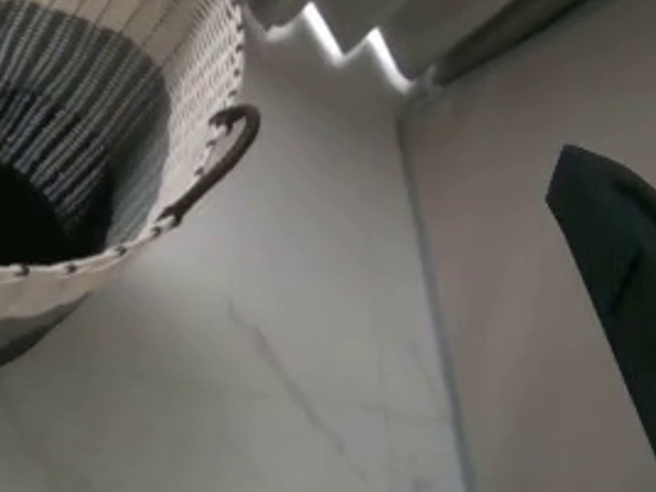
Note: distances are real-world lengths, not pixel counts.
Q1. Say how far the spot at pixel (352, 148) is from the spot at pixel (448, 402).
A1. About 0.48 m.

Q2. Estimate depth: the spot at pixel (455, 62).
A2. About 1.59 m.

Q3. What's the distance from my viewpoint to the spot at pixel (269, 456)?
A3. About 1.18 m.

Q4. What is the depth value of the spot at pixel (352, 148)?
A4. About 1.51 m.

